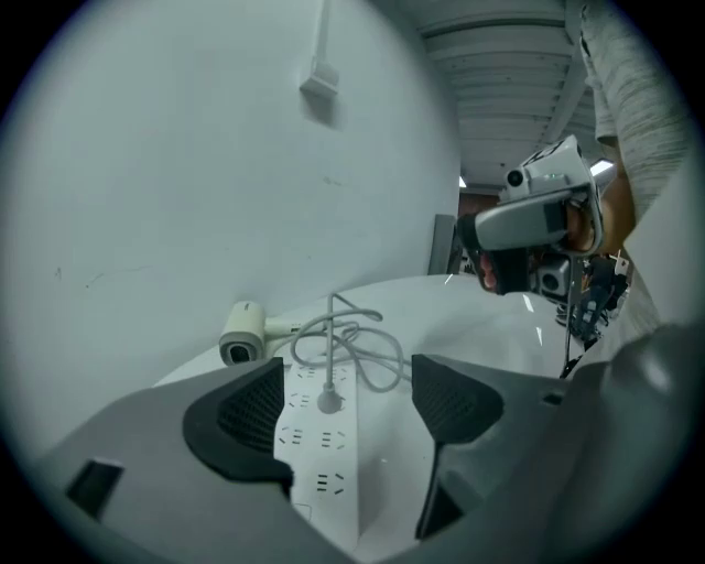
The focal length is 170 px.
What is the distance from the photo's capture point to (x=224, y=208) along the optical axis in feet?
0.772

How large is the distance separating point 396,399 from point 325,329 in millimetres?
184

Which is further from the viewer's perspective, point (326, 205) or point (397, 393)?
point (326, 205)

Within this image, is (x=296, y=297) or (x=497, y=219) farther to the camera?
(x=296, y=297)

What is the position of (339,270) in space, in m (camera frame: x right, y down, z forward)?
(-0.035, -0.028, 0.484)

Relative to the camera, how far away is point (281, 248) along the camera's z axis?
0.338 m

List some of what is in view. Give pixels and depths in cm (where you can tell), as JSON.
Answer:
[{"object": "small box", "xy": [320, 79]}, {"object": "power strip", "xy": [320, 441]}, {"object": "grey plug", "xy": [328, 402], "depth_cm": 17.0}]

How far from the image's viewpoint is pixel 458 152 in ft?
4.452

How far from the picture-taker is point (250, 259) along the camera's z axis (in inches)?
11.58

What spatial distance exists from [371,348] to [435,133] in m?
1.331

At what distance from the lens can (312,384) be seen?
0.207 meters

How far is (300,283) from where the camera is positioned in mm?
394

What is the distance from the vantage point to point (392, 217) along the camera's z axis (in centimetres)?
63.3

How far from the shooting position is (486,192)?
154.63 inches

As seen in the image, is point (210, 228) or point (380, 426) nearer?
point (380, 426)

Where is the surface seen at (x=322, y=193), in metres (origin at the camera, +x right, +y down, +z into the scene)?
(-0.072, -0.212, 0.375)

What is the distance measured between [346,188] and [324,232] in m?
0.144

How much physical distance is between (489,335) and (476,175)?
542.7 centimetres
